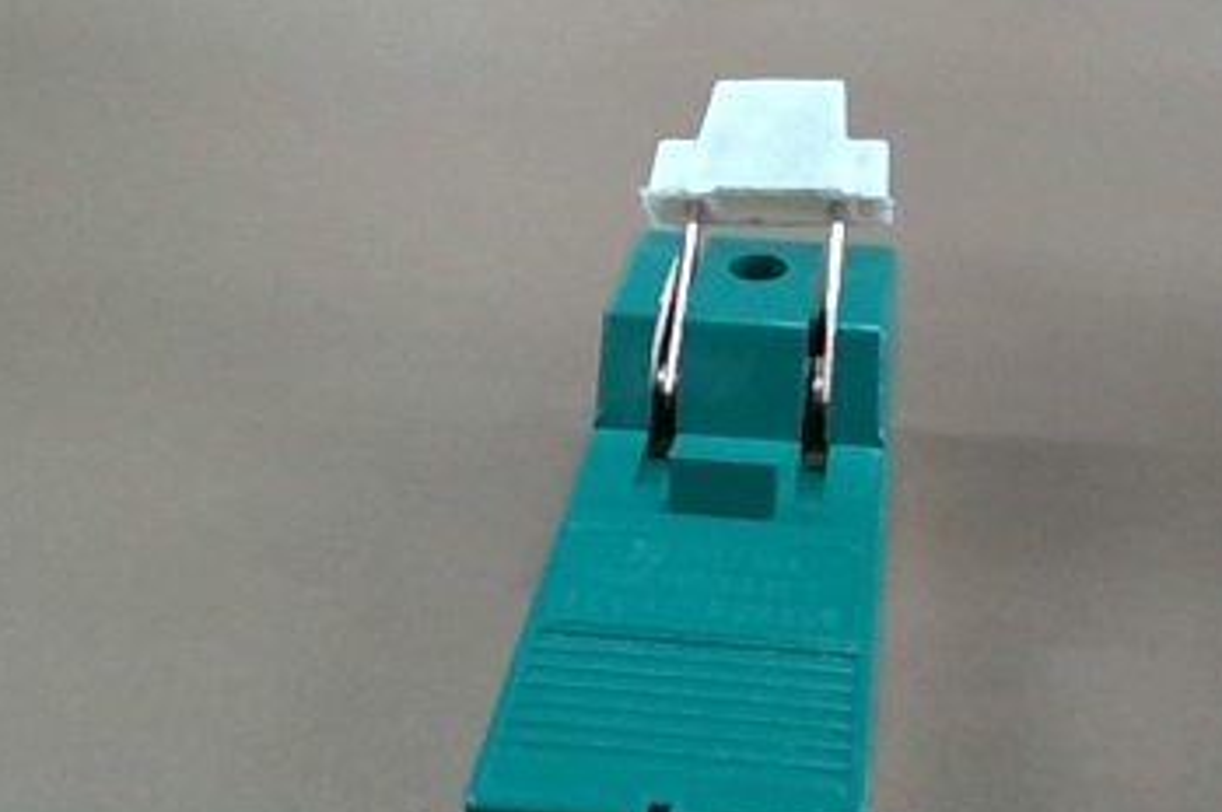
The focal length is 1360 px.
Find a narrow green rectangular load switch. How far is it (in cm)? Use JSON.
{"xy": [670, 785], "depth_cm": 14.6}
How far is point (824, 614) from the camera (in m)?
0.167
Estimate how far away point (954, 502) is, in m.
0.236
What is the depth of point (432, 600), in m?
0.213
